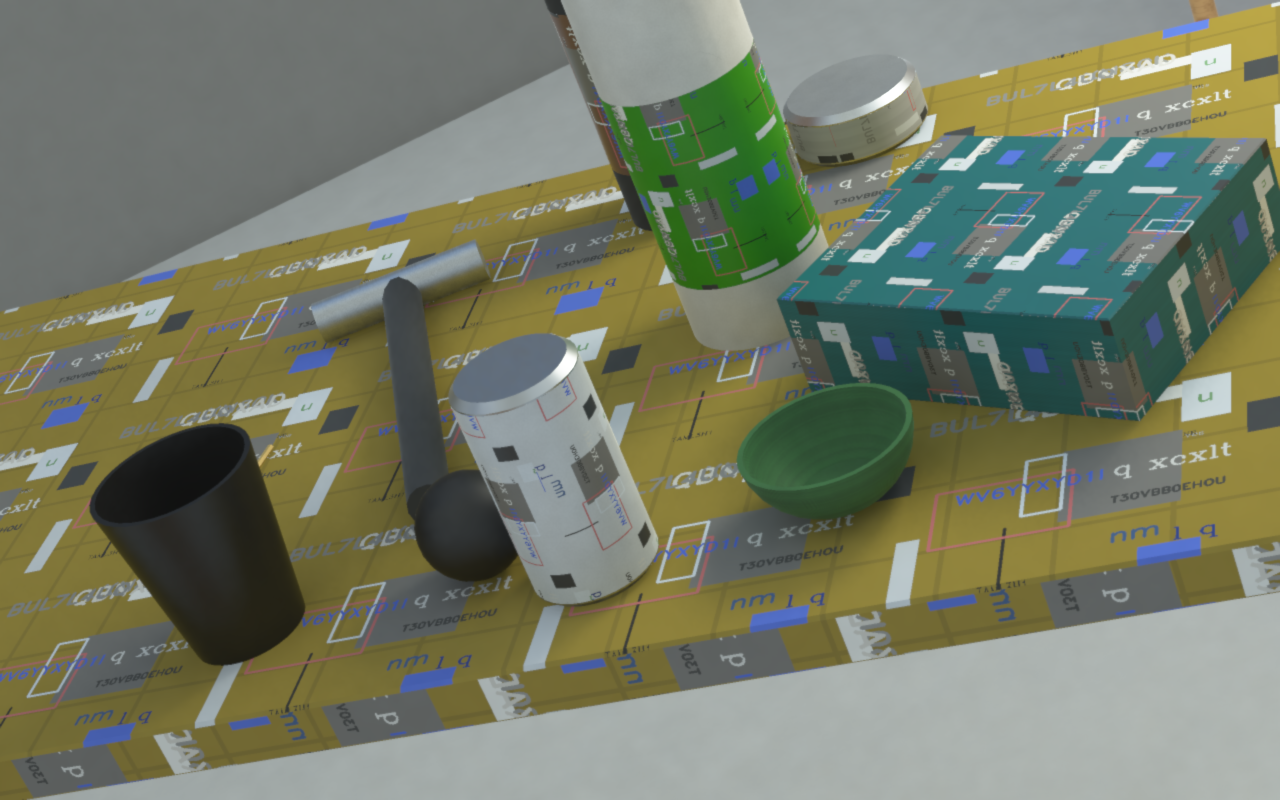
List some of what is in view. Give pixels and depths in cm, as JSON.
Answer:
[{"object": "box", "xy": [1040, 271], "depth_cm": 126.1}]

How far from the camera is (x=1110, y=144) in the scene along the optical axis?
1.348 meters

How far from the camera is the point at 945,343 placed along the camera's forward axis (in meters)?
1.277

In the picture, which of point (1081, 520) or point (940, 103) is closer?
point (1081, 520)

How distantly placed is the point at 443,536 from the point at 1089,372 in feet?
1.067

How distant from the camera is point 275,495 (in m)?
1.475

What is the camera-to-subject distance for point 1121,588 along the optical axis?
1145 millimetres

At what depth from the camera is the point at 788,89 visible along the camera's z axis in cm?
356.4

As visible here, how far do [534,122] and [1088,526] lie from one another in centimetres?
268.2

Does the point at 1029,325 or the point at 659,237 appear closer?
the point at 1029,325

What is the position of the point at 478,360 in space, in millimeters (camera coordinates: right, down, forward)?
(-78, -19, 1247)

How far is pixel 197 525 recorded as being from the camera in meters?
1.281

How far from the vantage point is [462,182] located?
3693mm

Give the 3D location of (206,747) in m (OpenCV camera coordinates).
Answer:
(-0.218, 0.175, 1.303)

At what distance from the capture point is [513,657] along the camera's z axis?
4.089ft

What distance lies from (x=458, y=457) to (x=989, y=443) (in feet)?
1.063

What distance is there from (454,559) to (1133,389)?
342 millimetres

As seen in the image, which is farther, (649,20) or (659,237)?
(659,237)
